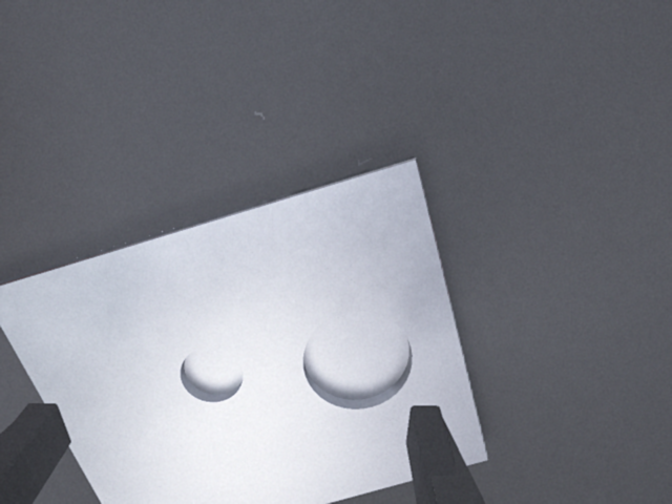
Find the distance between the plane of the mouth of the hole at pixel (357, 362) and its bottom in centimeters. 0.5 cm
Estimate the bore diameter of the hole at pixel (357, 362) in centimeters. 3.6 cm
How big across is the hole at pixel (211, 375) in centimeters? 2.0 cm
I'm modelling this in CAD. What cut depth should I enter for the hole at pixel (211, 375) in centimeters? 0.5 cm
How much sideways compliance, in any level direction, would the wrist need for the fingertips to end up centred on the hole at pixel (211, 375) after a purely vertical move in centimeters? 1.4 cm
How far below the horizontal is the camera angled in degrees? 74 degrees
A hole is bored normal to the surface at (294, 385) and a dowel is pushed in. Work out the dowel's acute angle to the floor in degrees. 90 degrees
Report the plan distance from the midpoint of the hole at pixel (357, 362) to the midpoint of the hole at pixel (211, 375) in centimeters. 4.8 cm
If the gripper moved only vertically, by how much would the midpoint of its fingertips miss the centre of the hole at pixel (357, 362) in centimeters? 3.4 cm
